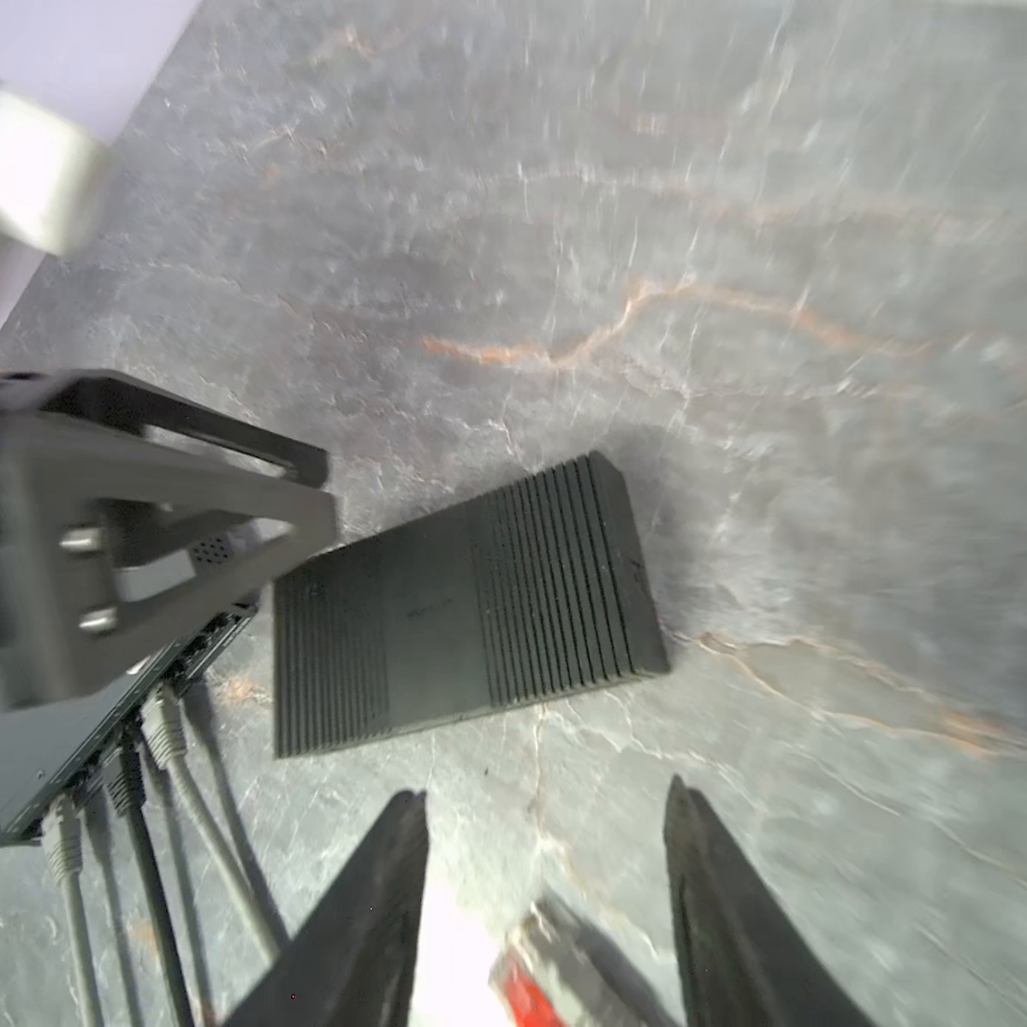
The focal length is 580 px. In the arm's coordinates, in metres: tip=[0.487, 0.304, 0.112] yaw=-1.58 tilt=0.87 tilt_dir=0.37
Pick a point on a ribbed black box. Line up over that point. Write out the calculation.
Ribbed black box: at (487, 608)
Where the gripper would land: (663, 765)
Offset right in the image: about -0.047 m
Offset up in the image: about 0.045 m
Image right, in the arm's axes = (cos(yaw), sin(yaw)) = (cos(-1.58), sin(-1.58)) = (-0.009, -1.000)
Image up, in the arm's axes = (-sin(yaw), cos(yaw)) = (1.000, -0.009)
Move = offset right * image right + offset up * image up = -0.047 * (-0.009, -1.000) + 0.045 * (1.000, -0.009) = (0.045, 0.047) m
New position = tip + move = (0.487, 0.304) + (0.045, 0.047) = (0.532, 0.351) m
Distance to move = sqrt(0.045^2 + 0.047^2) = 0.065 m
Lined up already (within 0.02 m)? 0.065 >= 0.02, so no
